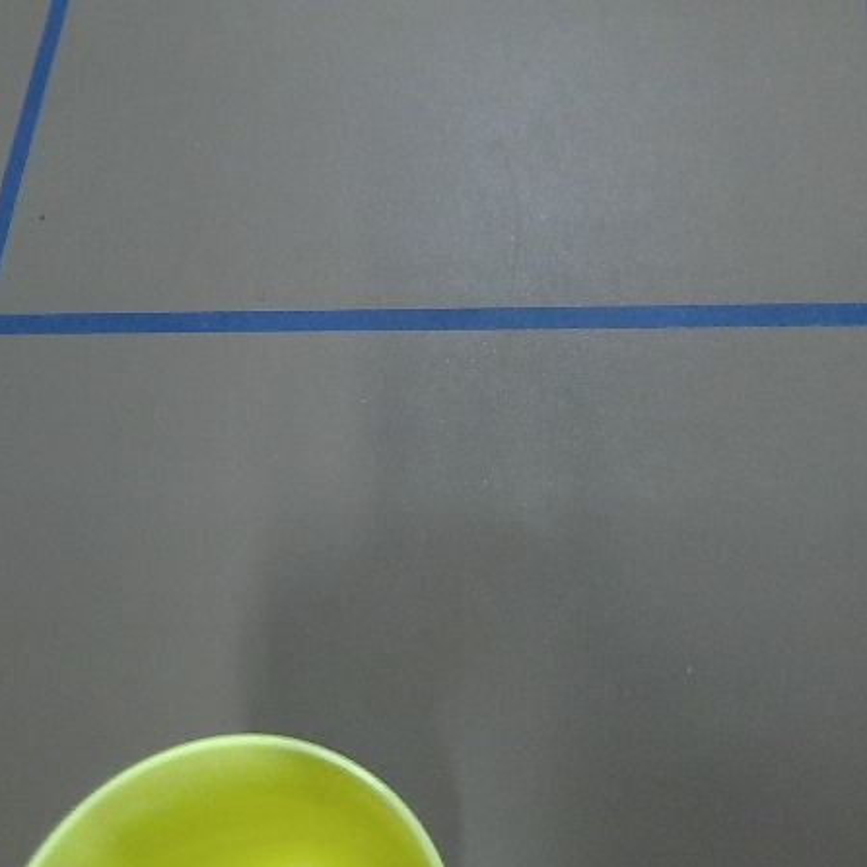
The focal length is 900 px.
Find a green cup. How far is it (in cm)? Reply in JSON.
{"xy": [226, 834], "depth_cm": 21.2}
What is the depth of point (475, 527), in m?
0.343
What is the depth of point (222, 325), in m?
0.389
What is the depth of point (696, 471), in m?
0.338
